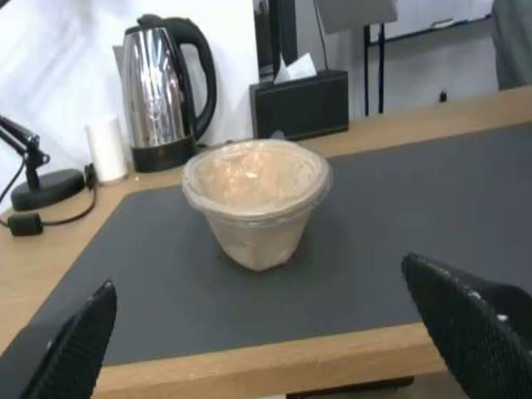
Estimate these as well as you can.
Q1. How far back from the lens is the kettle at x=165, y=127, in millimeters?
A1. 716mm

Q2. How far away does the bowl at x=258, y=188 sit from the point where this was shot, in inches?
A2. 16.5in

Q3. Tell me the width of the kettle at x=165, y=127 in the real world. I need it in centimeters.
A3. 19.8cm

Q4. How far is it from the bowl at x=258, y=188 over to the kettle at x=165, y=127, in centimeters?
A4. 36.7cm

